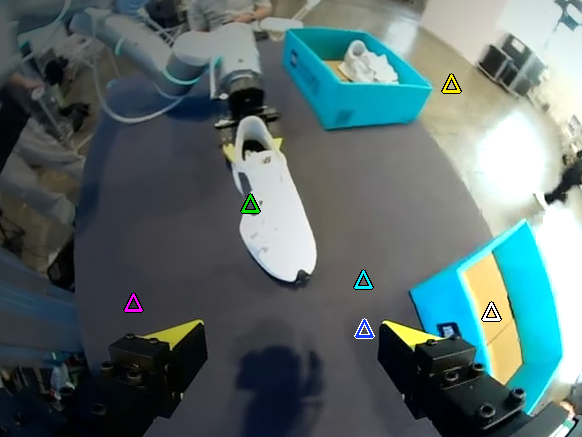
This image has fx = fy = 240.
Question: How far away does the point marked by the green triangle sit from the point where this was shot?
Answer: around 384 mm

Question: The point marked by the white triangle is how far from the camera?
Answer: around 383 mm

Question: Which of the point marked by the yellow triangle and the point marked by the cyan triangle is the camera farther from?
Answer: the point marked by the yellow triangle

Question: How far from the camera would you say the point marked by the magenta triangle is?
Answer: around 351 mm

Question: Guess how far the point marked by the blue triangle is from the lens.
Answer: around 369 mm

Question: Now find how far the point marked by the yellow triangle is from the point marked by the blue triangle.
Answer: around 3706 mm

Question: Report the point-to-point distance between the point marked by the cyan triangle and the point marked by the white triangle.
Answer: around 347 mm

